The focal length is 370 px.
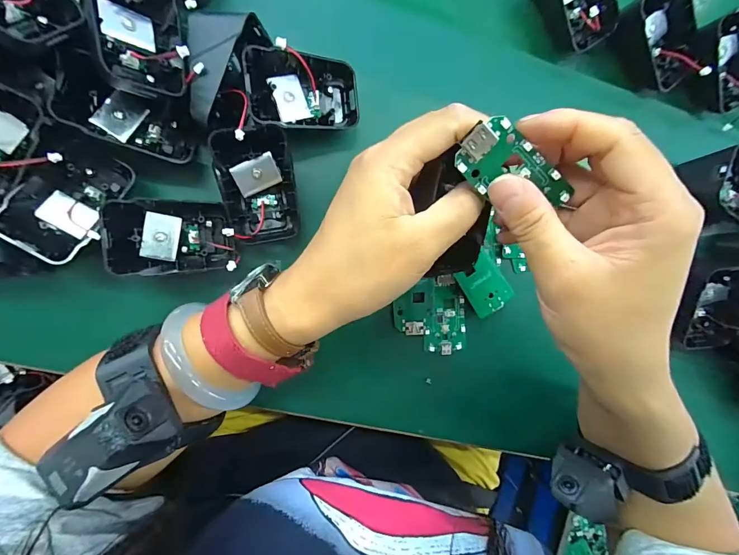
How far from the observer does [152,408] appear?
0.553ft

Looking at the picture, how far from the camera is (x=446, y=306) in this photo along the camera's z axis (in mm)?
285

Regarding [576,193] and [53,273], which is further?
[53,273]

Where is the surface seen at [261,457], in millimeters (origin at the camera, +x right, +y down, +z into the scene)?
(-111, 186, 387)

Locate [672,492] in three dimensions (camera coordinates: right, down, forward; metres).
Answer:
(0.176, 0.125, 0.218)

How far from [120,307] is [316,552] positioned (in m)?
0.192

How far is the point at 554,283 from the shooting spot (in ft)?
0.530

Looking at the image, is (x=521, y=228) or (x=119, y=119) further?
(x=119, y=119)

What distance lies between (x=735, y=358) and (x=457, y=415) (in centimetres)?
22.7

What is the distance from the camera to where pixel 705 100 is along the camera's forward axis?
0.292 meters

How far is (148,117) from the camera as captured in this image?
9.13 inches

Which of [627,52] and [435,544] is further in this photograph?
[627,52]

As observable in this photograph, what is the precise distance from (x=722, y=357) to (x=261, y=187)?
384 millimetres

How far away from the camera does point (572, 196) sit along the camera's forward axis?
0.189 meters

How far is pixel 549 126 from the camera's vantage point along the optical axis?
15.8 centimetres

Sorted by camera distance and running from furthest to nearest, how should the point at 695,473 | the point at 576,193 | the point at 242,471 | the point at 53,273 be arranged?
the point at 242,471, the point at 53,273, the point at 695,473, the point at 576,193

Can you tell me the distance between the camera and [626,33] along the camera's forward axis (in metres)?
0.272

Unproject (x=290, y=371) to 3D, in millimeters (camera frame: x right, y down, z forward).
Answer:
(-44, 53, 209)

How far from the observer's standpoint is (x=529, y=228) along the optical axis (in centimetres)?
16.7

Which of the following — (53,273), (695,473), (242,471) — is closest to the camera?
(695,473)

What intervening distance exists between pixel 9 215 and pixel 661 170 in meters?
0.317

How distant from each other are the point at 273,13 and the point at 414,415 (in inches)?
12.50

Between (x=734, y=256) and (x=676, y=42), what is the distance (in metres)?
0.170
